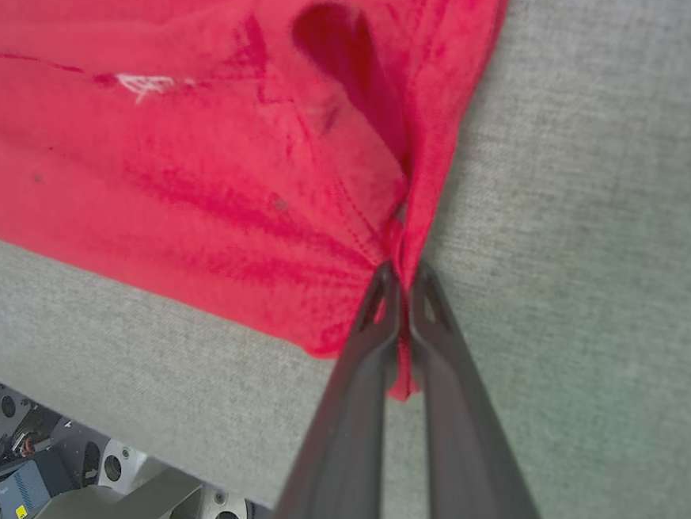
farther target (the spot at pixel (578,419), the spot at pixel (284,316)) - the spot at pixel (284,316)
depth of the spot at pixel (386,247) - 97 mm
the spot at pixel (430,181) depth from viewpoint - 90 mm
the spot at pixel (638,214) depth from viewpoint - 79 mm
depth of the spot at pixel (313,129) - 93 mm
the spot at pixel (491,290) depth from viewpoint - 94 mm
Euclidean distance the spot at pixel (578,419) to the spot at pixel (386,247) - 65 mm
